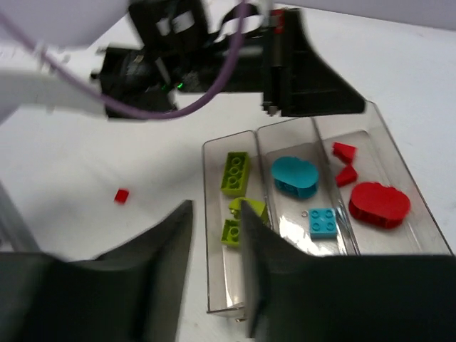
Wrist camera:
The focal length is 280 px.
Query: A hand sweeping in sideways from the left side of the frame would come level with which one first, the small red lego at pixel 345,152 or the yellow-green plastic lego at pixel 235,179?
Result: The yellow-green plastic lego
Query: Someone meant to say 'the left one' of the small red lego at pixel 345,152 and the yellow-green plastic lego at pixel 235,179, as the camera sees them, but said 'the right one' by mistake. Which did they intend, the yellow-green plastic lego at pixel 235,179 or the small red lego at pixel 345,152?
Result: The yellow-green plastic lego
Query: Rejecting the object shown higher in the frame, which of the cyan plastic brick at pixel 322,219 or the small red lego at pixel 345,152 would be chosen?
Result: The cyan plastic brick
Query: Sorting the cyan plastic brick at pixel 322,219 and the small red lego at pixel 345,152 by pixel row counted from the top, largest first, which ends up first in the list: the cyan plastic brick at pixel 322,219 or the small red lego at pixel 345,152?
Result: The cyan plastic brick
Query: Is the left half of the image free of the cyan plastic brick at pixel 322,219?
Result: Yes
